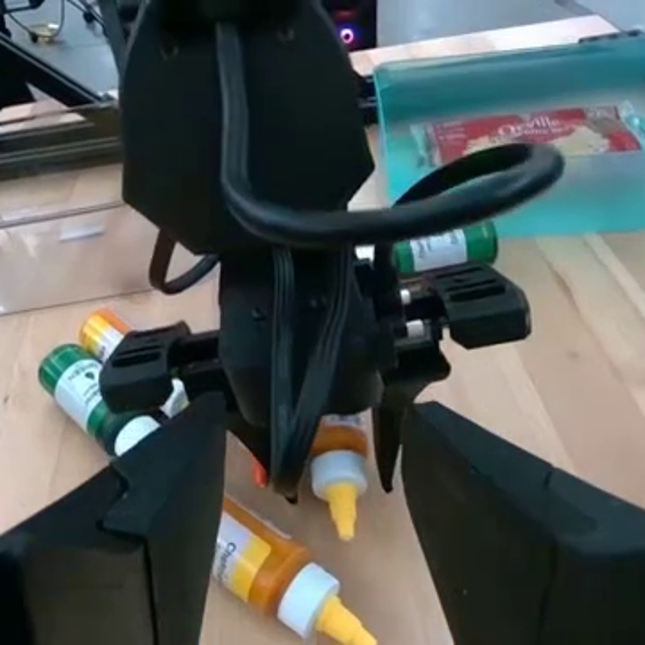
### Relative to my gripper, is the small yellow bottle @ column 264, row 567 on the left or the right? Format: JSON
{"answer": "left"}

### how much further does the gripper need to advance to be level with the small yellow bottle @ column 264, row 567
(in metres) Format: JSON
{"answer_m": 0.100}

